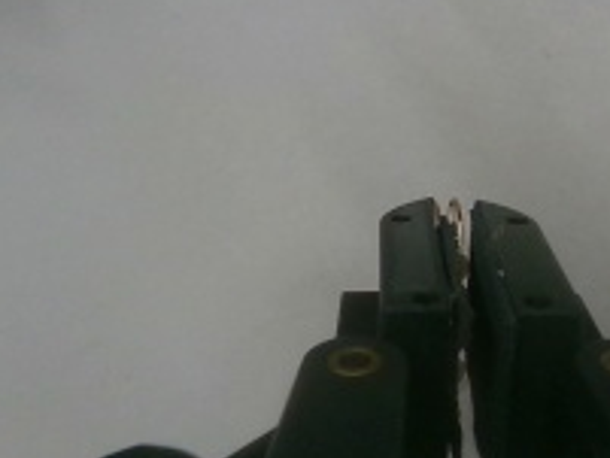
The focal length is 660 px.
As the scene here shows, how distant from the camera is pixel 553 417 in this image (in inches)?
2.79

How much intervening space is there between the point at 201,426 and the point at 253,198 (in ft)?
0.168

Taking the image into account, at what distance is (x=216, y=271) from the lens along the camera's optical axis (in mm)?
148

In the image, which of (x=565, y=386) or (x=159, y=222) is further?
(x=159, y=222)

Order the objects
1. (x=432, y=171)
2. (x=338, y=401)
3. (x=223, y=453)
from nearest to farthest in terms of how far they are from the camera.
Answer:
(x=338, y=401) → (x=223, y=453) → (x=432, y=171)

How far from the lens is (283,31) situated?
17.6 cm

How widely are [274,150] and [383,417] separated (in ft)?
0.350

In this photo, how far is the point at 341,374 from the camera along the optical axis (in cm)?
6.6

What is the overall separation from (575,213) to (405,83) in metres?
0.053

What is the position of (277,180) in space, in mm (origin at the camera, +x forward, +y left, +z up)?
(155, 6, 11)

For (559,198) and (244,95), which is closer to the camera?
(559,198)

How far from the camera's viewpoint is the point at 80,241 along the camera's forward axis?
0.157 m

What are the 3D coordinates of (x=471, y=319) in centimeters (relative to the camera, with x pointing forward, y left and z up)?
(8.4, -2.2, -1.2)

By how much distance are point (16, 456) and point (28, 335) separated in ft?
0.082

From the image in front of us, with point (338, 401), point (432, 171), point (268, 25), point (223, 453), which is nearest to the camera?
point (338, 401)

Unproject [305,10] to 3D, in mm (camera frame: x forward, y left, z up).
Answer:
(178, -1, 59)

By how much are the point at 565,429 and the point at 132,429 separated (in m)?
0.091

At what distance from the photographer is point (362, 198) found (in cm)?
15.0

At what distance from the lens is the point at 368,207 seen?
148mm

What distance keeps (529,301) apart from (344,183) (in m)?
0.085

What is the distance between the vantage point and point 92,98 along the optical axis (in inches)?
6.91

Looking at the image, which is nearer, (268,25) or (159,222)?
(159,222)

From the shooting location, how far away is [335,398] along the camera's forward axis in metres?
0.062
